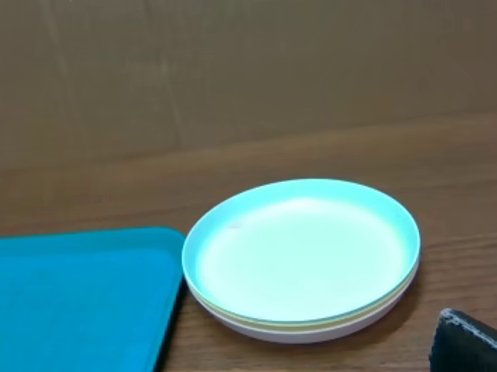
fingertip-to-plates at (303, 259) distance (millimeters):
292
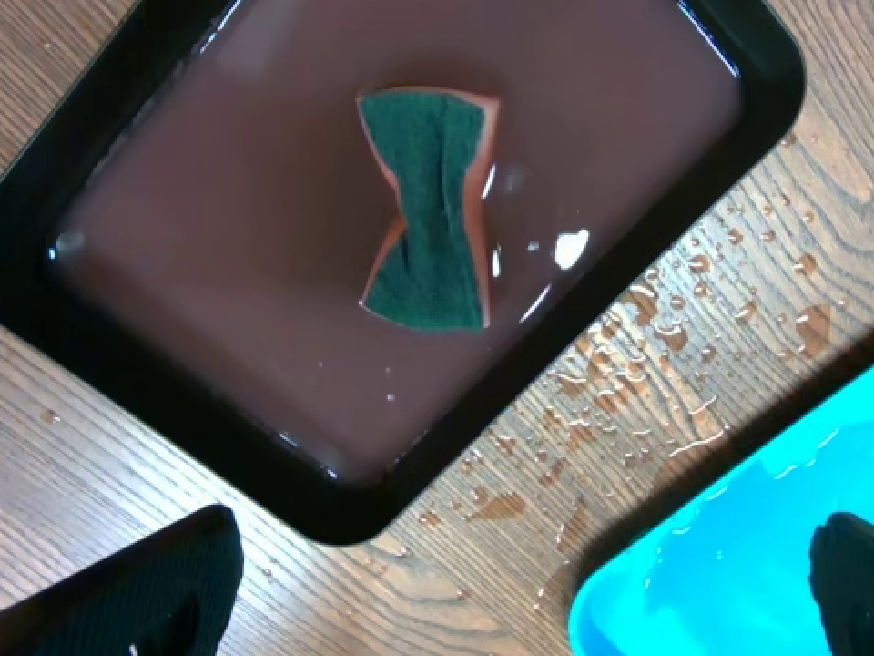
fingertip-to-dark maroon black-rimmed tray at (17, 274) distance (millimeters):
245
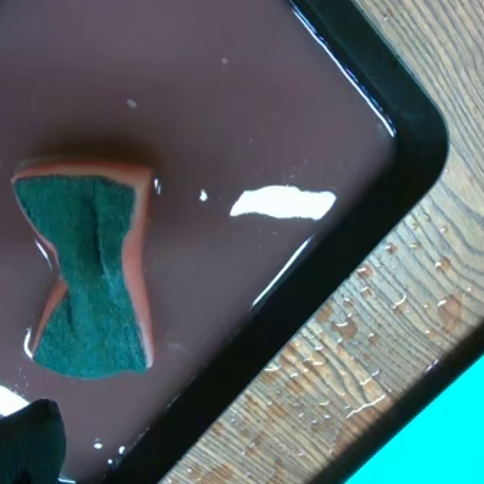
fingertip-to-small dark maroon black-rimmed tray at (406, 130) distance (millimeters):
179
